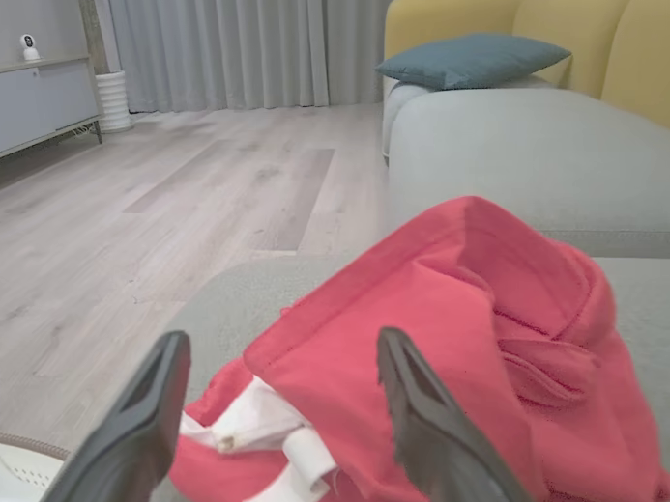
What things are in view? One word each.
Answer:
Fabric, sofa, cushion, curtain, floor, cabinet, camera, planter, gripper
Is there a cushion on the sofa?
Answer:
Yes, there is.
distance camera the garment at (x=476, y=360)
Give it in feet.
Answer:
0.6 feet
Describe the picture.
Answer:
A gripper is held over a crumpled red and white cloth on a grey seat, in a room with a yellow and grey sofa, a wood-look floor, a cabinet and grey curtains.
